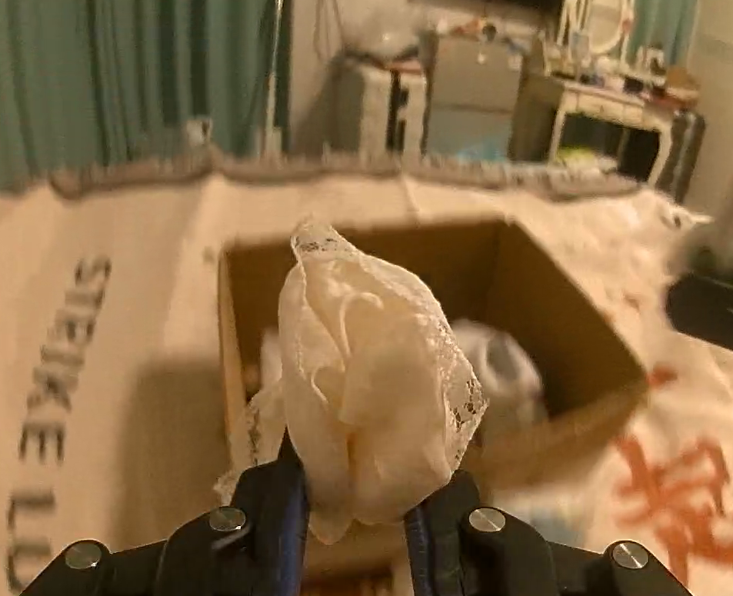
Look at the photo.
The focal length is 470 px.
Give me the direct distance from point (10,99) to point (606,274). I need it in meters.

1.56

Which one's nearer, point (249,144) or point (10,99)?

point (10,99)

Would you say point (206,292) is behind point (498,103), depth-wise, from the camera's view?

no

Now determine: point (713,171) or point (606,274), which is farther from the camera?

point (713,171)

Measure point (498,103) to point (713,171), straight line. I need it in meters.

1.37

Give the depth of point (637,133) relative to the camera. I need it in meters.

2.15

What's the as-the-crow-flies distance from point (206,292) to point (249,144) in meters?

1.92

